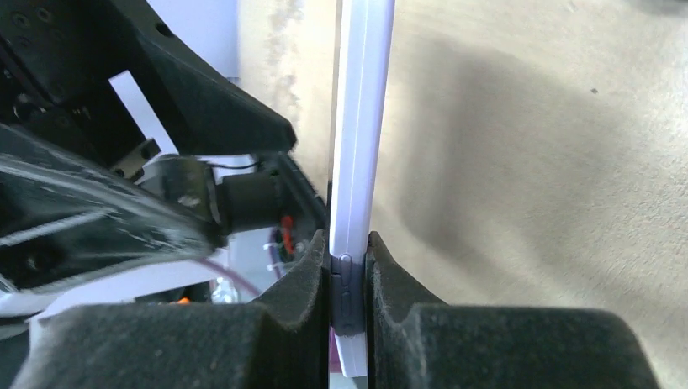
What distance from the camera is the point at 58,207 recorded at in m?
0.120

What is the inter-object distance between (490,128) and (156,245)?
0.459 feet

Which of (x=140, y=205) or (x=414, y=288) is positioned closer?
(x=414, y=288)

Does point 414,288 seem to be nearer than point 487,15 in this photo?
Yes

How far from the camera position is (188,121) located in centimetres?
18.7

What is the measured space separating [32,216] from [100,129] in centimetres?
7.1

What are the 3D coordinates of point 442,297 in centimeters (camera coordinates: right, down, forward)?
(5.6, 5.8, 20.2)

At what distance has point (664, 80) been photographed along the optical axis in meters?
0.102

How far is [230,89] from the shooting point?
170mm

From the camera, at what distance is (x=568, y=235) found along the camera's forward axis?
0.437 ft

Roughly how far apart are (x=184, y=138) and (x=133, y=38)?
5.1 cm

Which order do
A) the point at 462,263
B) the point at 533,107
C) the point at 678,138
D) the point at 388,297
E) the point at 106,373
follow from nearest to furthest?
the point at 106,373
the point at 388,297
the point at 678,138
the point at 533,107
the point at 462,263

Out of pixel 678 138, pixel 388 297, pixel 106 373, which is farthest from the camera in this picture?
pixel 678 138

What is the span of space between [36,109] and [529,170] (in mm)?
206

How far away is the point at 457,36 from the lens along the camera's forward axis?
0.168 m

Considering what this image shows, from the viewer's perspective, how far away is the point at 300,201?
1.180 feet

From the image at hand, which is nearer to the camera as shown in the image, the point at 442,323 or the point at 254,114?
the point at 442,323

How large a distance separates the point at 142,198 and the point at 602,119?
0.494 feet

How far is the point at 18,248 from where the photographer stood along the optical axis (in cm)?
13.2

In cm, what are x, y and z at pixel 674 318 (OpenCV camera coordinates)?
(10.1, 3.8, 10.6)

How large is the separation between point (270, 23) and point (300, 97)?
110 mm

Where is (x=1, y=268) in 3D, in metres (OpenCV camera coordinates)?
(-0.119, 0.026, 0.128)

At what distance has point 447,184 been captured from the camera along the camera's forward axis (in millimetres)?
188
